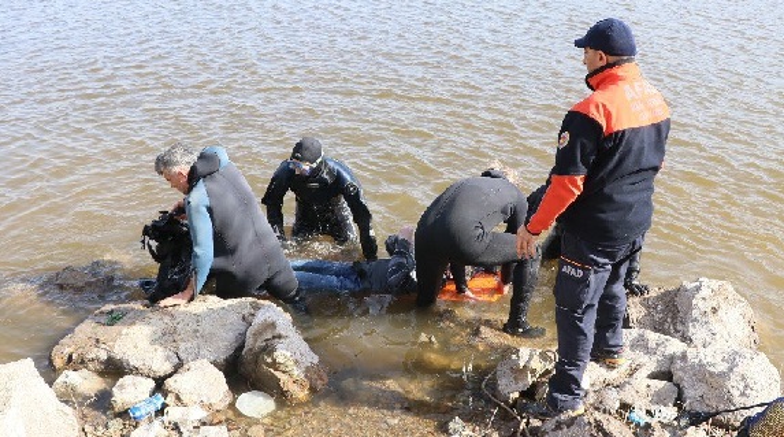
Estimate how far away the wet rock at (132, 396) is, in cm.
412.9
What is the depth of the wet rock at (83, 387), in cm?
430.5
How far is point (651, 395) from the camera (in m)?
4.004
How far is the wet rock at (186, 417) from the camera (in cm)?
399.8
